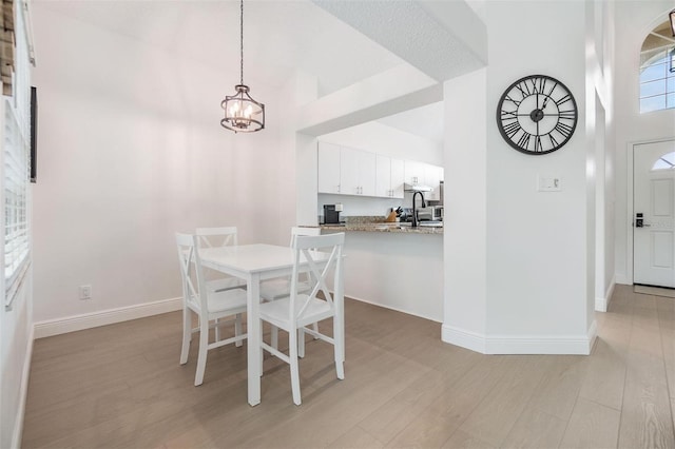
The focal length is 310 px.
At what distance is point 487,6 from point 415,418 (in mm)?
2813

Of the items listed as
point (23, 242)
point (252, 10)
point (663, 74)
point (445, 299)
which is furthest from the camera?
point (663, 74)

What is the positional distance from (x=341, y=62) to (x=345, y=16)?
238 centimetres

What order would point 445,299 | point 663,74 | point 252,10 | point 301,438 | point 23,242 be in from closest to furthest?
point 301,438 → point 23,242 → point 445,299 → point 252,10 → point 663,74

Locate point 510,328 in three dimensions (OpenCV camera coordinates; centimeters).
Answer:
(131, 79, 236)

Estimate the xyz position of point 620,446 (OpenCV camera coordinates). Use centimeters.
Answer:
(129, 101, 142)

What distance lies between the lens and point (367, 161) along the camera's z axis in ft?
16.8

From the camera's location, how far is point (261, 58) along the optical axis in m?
3.75

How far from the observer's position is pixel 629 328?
2820mm

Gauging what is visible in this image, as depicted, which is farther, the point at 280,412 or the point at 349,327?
the point at 349,327

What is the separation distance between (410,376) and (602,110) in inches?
143

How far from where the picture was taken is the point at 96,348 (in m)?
2.48

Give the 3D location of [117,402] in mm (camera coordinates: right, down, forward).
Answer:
(-1253, 1012, 1778)

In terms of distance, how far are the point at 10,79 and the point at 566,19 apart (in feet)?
10.1

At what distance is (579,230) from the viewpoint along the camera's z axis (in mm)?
2238

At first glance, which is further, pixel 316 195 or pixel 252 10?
pixel 316 195

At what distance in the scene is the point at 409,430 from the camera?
153 centimetres

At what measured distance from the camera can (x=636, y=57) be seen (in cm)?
429

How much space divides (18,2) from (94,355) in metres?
2.27

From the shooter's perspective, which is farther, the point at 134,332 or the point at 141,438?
the point at 134,332

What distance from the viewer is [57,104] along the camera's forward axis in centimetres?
272

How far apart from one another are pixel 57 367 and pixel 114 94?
241cm

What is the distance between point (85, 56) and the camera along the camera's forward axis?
2859mm
